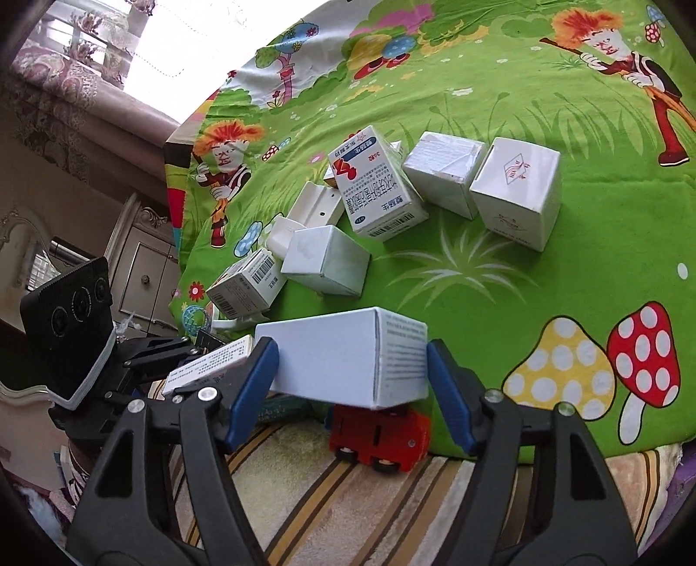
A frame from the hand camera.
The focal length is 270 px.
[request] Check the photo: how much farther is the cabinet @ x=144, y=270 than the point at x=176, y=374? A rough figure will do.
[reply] 47 cm
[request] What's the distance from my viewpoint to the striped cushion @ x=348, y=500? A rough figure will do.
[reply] 10 cm
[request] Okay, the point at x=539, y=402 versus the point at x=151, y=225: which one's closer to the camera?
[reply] The point at x=539, y=402
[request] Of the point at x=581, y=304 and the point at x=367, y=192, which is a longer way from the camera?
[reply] The point at x=367, y=192
